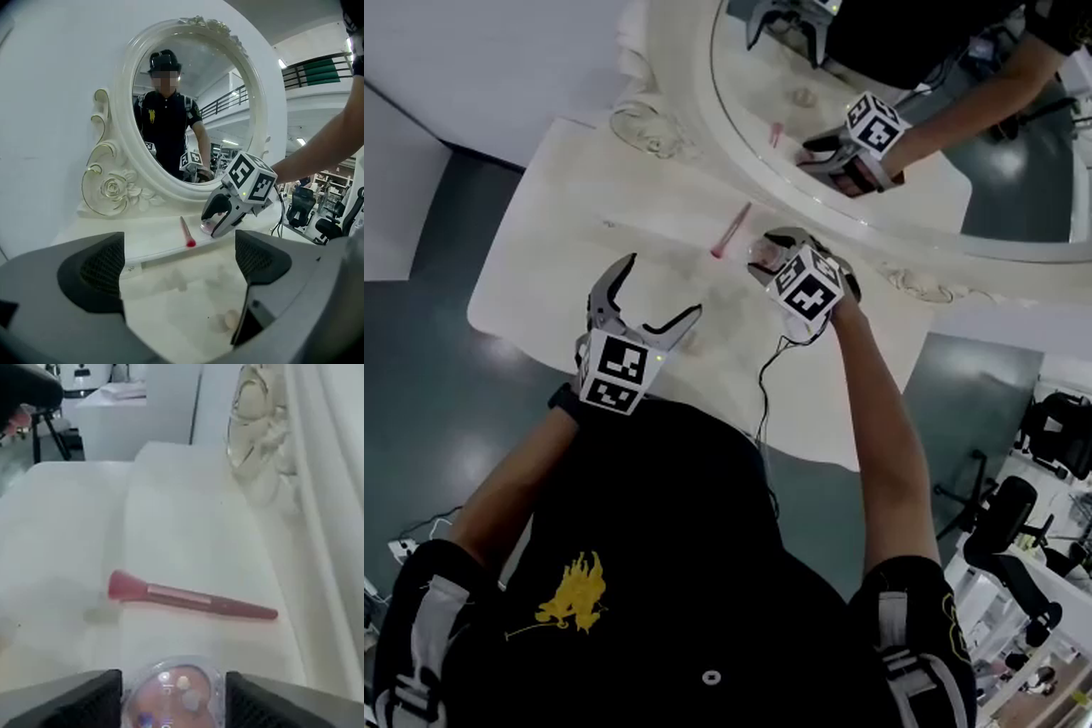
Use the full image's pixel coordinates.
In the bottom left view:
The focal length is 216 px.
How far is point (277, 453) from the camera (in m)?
0.165
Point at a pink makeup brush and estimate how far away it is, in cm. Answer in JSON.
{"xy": [192, 600], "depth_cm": 14.2}
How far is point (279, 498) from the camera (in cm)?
16.3
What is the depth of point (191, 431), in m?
1.082
